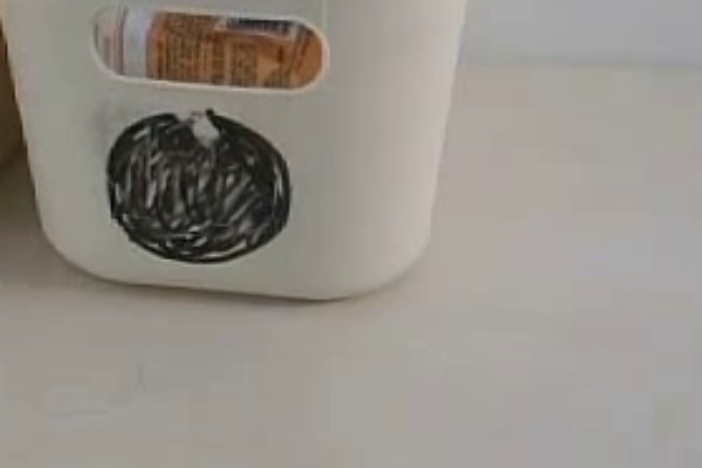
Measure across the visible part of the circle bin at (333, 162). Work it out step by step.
Actual span ≈ 15.5 cm
Edges: (4, 15), (456, 46)
Span in the image = √((456 − 4)² + (46 − 15)²) = 453 px
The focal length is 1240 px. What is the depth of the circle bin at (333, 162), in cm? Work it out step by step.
Depth = focal length × actual span ÷ span in the image = 1240 × 15.5 ÷ 453 = 42.4 cm
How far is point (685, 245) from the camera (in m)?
0.526
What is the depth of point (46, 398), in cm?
43.0
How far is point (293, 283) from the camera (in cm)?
47.2
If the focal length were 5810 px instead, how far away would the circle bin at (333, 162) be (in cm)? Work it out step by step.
Depth = focal length × actual span ÷ span in the image = 5810 × 15.5 ÷ 453 = 198.8 cm
